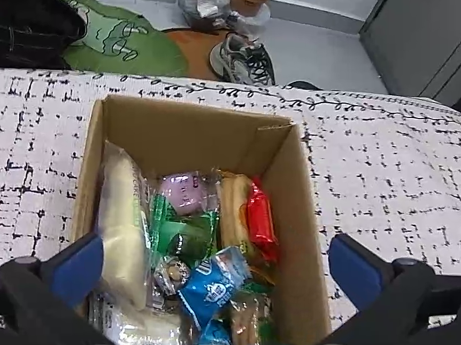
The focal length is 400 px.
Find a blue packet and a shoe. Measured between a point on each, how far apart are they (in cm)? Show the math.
Blue packet: pixel (216, 278), depth ≈ 25.4 cm
Shoe: pixel (240, 61), depth ≈ 107.4 cm
Difference across the image ≈ 32.3 cm
Depth difference = 107.4 - 25.4 = 82.0 cm
Straight-line distance = √(difference across the image² + depth difference²) = √(32.3² + 82.0²) = 88.1 cm
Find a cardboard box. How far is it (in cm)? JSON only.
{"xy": [166, 136], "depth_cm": 31.3}
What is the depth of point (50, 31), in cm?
93.5
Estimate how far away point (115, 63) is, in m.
1.077
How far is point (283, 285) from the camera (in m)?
0.282
